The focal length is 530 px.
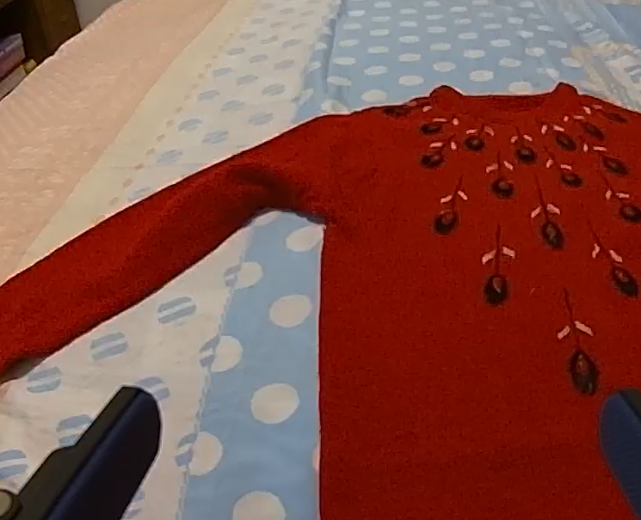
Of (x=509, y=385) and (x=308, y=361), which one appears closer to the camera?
(x=509, y=385)

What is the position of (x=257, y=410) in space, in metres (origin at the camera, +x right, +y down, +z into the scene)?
(-0.041, 0.094, 0.320)

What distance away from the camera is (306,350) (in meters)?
0.347

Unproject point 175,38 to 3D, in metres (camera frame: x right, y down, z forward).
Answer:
(-0.259, -0.380, 0.835)

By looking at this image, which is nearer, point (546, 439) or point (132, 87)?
point (546, 439)

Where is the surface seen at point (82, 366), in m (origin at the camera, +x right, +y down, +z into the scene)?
(-0.175, 0.078, 0.351)

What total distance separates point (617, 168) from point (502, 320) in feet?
0.738

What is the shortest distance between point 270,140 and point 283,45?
0.290 m

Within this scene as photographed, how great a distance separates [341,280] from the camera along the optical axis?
37.4 centimetres

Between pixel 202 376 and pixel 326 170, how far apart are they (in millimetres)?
215

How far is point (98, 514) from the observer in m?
0.083

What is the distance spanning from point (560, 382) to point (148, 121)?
1.794 ft

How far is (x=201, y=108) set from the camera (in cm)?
62.6

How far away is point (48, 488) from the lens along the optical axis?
0.076 meters

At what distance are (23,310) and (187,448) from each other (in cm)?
18.8

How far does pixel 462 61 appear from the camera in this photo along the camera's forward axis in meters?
0.648

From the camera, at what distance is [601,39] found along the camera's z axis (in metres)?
0.682

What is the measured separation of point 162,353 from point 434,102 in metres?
0.395

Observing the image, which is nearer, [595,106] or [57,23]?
[595,106]

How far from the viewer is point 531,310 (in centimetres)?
33.5

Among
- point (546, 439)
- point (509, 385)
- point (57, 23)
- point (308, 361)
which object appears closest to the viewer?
point (546, 439)

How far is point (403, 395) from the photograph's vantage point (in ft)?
1.008

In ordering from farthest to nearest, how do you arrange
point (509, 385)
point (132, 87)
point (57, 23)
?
1. point (57, 23)
2. point (132, 87)
3. point (509, 385)
